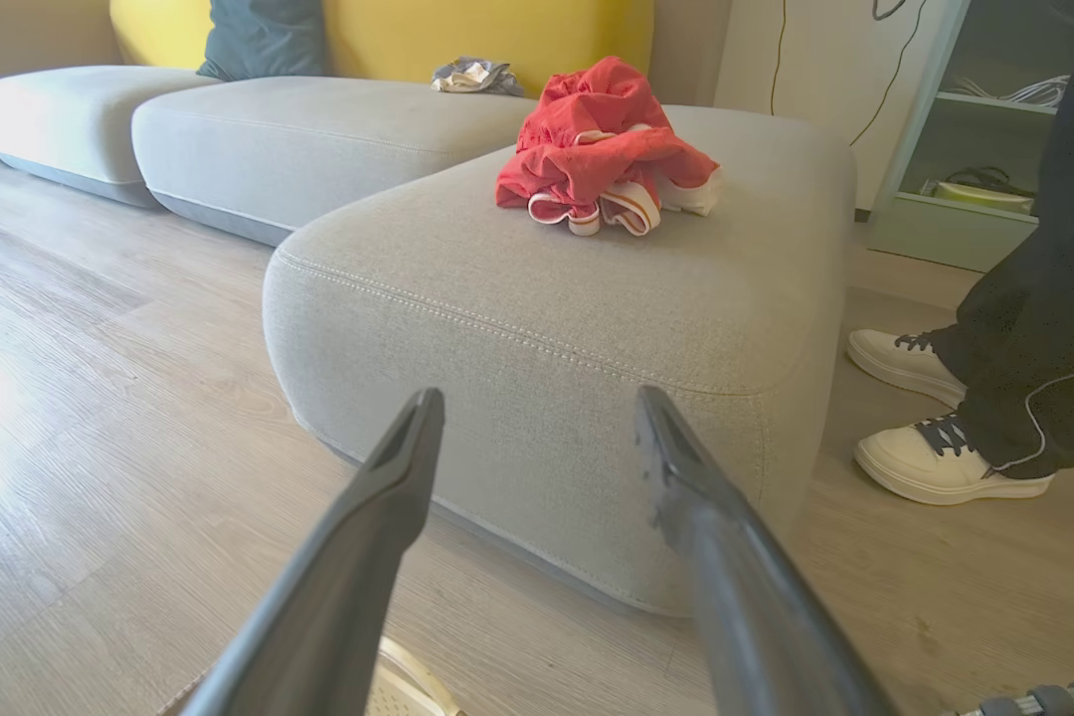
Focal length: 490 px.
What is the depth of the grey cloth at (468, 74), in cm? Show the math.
Physical size ≈ 18.9 cm
Endpoints: (434, 73), (515, 77)
Size in the image = √((515 - 434)² + (77 - 73)²) = 81 px
Depth = focal length × physical size / size in the image = 490 × 18.9 / 81 = 114.3 cm
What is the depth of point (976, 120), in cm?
122.7
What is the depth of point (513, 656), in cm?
48.8
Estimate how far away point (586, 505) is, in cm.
38.5
